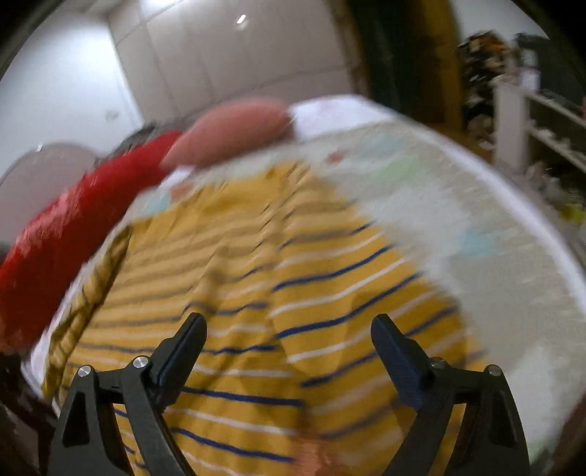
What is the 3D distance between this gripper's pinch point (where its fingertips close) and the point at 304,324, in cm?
4.3

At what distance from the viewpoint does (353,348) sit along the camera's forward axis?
144mm

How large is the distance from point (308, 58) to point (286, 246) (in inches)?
83.87

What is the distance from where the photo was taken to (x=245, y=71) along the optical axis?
5.066 feet

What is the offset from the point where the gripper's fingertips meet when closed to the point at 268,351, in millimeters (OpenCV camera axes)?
(-16, 38, 28)

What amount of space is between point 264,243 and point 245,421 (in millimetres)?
181

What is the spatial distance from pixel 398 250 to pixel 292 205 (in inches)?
5.44

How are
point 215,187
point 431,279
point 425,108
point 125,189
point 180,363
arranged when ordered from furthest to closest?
point 425,108 > point 125,189 > point 215,187 > point 431,279 > point 180,363

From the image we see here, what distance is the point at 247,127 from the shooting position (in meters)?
0.549

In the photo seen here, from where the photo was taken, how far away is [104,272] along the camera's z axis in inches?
12.05

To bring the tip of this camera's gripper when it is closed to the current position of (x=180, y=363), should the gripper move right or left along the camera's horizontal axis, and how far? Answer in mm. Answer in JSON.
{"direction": "left", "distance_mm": 46}

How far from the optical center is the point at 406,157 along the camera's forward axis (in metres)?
0.319

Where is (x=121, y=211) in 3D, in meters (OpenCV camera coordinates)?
(-0.540, -0.130, 0.575)

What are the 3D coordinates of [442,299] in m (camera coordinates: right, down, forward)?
(0.122, 0.038, 0.145)

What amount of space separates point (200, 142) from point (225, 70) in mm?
1677

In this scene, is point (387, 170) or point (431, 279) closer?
point (431, 279)

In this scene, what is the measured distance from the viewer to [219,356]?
16.1 centimetres

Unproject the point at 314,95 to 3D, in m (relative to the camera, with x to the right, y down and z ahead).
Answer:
(0.247, -1.470, 1.746)

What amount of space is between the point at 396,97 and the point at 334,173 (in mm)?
2817

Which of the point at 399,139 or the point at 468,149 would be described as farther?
the point at 468,149

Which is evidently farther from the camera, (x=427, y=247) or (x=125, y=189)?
(x=125, y=189)

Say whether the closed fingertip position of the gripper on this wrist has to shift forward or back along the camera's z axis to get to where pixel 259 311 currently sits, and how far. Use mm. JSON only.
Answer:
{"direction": "forward", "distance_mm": 56}

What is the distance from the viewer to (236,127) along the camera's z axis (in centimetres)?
55.0

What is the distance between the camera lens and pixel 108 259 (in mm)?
321

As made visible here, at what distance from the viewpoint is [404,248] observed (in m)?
0.199

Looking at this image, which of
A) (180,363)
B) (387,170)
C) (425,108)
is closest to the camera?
(180,363)

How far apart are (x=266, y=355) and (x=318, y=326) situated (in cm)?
4.5
